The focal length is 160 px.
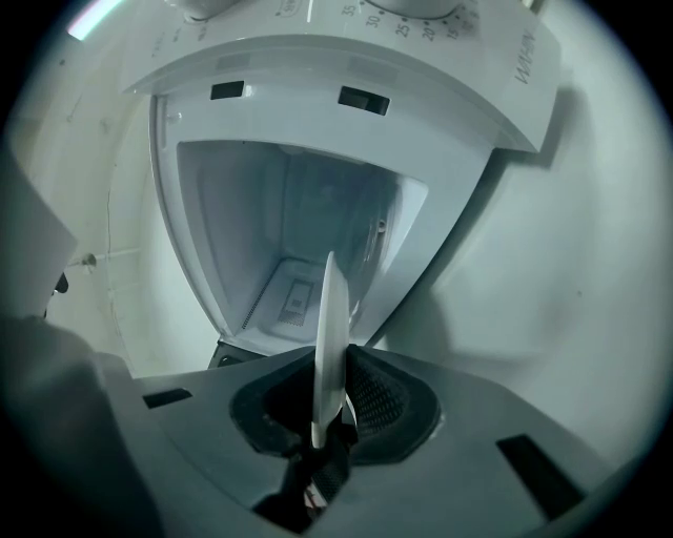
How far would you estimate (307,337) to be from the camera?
0.28 meters

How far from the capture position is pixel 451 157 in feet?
0.21

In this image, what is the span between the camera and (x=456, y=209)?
0.08 m

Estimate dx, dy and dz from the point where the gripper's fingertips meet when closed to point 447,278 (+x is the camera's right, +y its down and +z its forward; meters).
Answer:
(0.096, -0.045, 0.007)

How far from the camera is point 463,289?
0.10 metres

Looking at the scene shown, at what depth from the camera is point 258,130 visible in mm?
67

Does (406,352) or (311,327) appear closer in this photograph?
(406,352)

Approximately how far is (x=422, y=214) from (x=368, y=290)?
0.271 ft

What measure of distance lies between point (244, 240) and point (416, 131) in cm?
25.4

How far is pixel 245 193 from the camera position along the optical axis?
0.20 m

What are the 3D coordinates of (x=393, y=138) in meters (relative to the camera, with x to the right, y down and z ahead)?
(0.029, -0.067, 0.065)

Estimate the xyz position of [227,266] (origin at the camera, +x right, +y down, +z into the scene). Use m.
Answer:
(-0.149, -0.004, 0.193)

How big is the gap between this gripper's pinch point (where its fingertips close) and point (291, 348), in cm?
18.4

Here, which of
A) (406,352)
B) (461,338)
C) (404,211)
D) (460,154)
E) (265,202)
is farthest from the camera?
(265,202)

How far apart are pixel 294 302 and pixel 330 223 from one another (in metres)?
0.20

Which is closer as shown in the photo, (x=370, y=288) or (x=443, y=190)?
(x=443, y=190)

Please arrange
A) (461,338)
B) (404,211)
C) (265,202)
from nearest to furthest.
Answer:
(461,338), (404,211), (265,202)

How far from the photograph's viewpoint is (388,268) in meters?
0.12

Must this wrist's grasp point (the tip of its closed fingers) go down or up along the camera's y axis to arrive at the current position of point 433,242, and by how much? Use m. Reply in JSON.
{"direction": "up", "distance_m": 0.072}

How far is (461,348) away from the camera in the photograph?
3.24 inches

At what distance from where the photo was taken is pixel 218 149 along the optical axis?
0.10 m

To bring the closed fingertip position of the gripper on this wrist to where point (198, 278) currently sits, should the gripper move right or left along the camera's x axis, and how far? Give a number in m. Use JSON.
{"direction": "left", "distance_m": 0.154}

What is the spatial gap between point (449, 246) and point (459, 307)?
5.1 centimetres

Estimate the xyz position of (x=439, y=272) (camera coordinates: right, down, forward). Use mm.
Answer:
(88, 3, 124)

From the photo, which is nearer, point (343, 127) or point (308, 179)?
point (343, 127)

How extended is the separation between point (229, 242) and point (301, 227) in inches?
8.12

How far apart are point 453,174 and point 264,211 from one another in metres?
0.31
